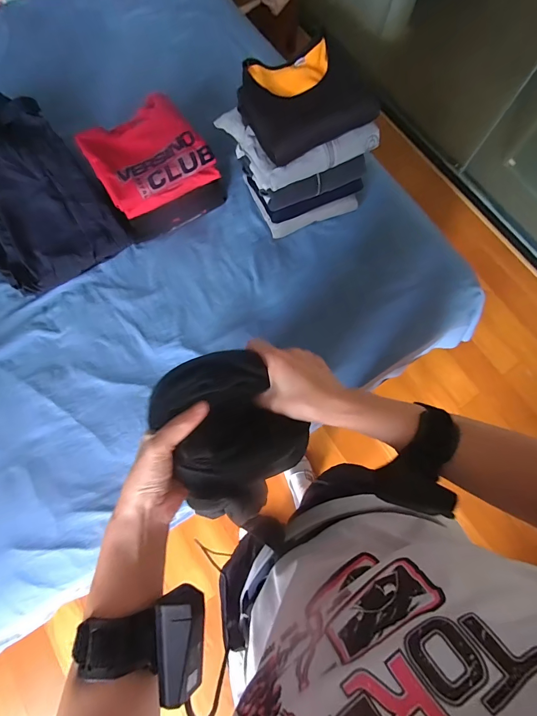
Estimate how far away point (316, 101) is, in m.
0.670
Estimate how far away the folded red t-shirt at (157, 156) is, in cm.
85.8
